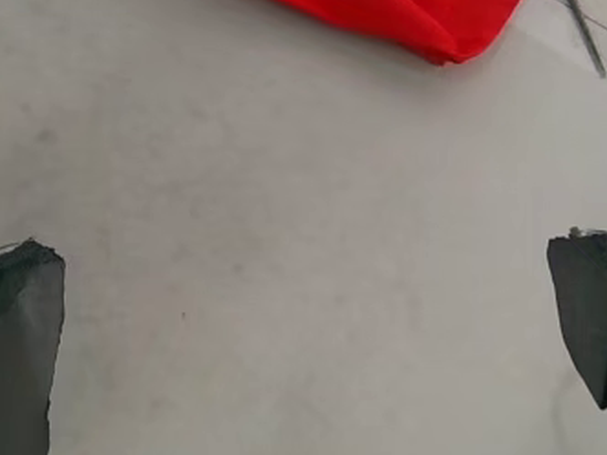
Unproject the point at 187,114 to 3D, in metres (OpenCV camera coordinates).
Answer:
(-0.038, -0.037, 0.229)

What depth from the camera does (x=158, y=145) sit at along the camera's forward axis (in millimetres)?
221

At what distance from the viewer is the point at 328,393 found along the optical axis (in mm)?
196

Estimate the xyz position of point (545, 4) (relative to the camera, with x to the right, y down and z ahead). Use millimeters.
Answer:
(98, -91, 290)

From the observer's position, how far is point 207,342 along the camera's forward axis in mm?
196

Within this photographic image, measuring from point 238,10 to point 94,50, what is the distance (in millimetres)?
55

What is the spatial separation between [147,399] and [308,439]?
1.69 inches

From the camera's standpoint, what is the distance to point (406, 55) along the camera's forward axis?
0.856ft

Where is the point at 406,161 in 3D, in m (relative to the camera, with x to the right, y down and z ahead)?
(0.034, -0.022, 0.238)

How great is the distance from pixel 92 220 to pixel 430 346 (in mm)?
104

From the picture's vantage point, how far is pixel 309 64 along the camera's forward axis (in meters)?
0.249

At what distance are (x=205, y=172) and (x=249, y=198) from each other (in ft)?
0.052

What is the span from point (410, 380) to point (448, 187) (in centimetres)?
6.8

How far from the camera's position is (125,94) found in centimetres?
22.7

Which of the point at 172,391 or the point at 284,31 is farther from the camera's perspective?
the point at 284,31

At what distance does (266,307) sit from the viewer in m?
0.204

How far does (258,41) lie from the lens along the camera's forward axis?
0.249 metres

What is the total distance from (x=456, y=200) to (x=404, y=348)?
0.181 feet

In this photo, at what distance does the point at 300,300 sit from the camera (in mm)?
207

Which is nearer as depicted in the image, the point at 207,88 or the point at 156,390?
the point at 156,390
